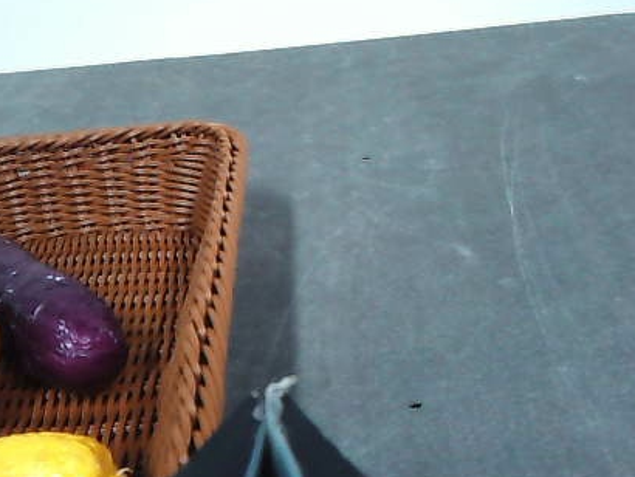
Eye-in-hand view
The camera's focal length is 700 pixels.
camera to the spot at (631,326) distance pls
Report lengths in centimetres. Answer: Around 32.3 cm.
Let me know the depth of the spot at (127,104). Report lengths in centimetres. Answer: Around 61.7 cm.
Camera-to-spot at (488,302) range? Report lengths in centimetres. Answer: Around 34.5 cm.
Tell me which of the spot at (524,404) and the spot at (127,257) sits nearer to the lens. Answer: The spot at (524,404).
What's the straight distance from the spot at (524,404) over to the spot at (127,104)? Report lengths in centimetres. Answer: Around 45.6 cm.
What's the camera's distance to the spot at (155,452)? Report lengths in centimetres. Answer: Around 24.7 cm.
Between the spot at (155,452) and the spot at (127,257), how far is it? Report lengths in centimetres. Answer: Around 15.4 cm.
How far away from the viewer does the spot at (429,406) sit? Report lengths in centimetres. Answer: Around 28.8 cm.
